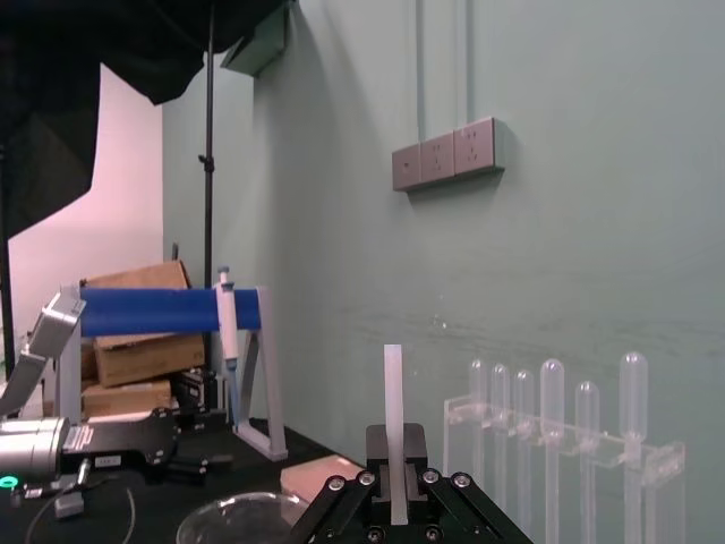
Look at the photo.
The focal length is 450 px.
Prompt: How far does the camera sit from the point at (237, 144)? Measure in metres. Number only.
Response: 1.714

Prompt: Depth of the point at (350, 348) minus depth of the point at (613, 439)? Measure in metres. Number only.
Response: 0.859

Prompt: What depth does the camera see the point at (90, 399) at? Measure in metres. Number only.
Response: 1.628

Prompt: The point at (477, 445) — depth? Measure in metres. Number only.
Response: 0.352

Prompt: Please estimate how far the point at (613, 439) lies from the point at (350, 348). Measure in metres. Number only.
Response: 0.886

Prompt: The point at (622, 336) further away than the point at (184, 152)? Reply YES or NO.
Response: NO

